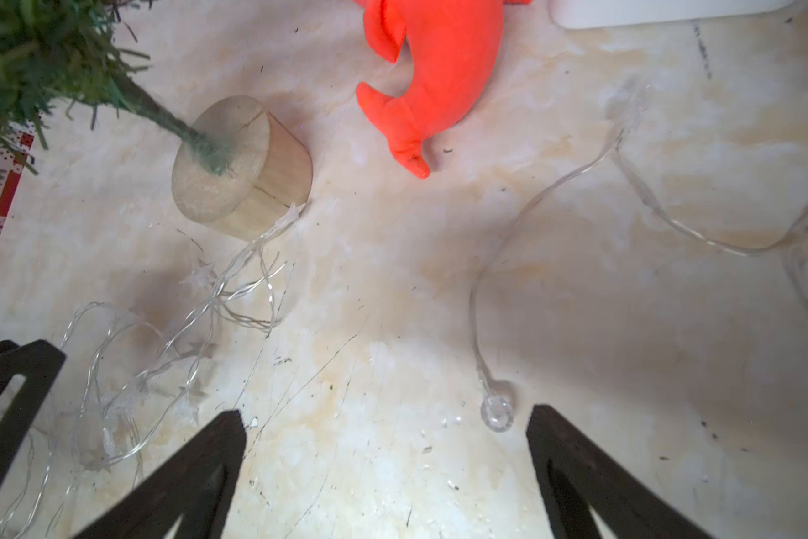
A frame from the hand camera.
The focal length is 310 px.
distance from camera to the orange plush toy at (x=450, y=23)	179 mm
jaw alignment to the orange plush toy at (x=450, y=23)	38 mm to the right; 123 mm up
